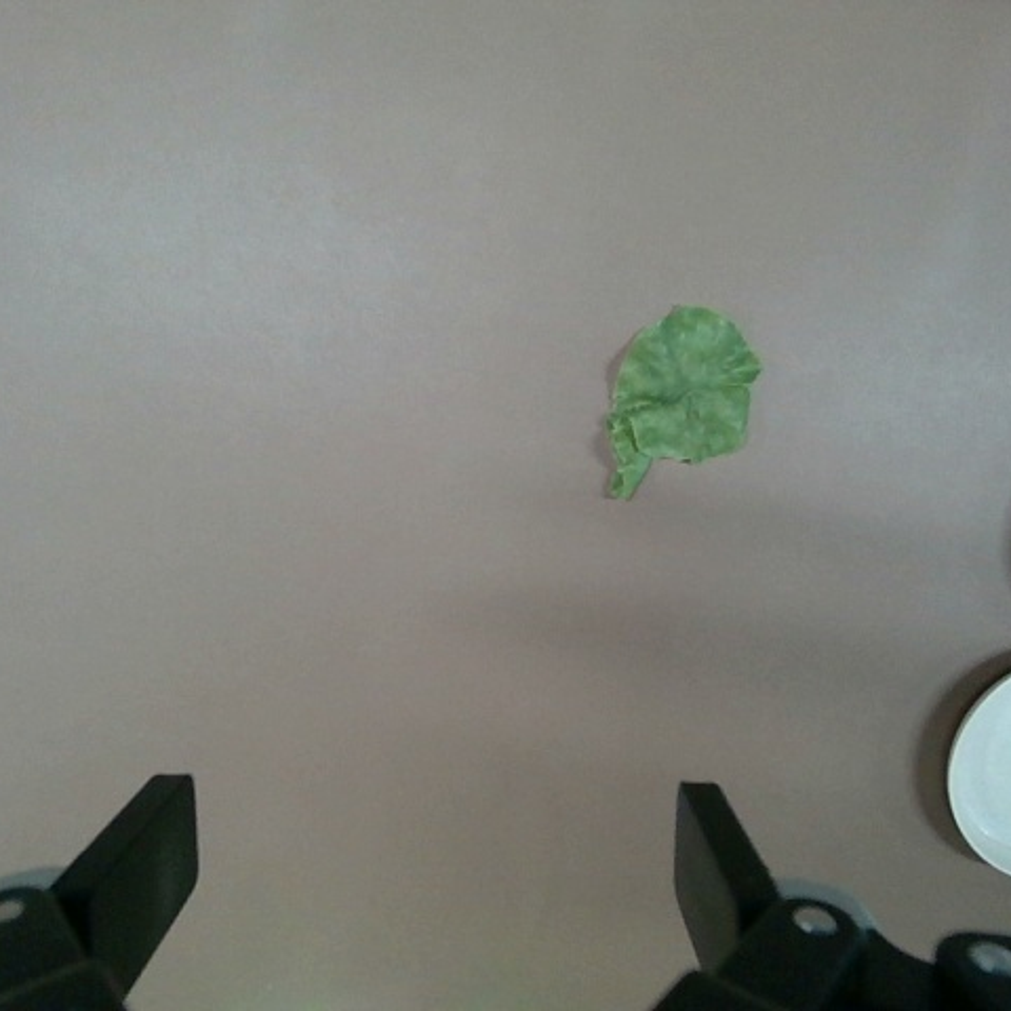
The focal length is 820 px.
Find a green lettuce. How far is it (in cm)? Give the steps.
Position in the image: (685, 373)
Opposite edges: (614, 393), (746, 421)
Size in pixels = sqrt((746 - 614)^2 + (421 - 393)^2) = 135 px
Real size ≈ 10.2 cm
Distance from the camera = focal length * real size / size in pixels = 820 * 10.2 / 135 = 62.0 cm
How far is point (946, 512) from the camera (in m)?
0.635
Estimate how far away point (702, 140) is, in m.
0.586
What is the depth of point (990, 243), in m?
0.602
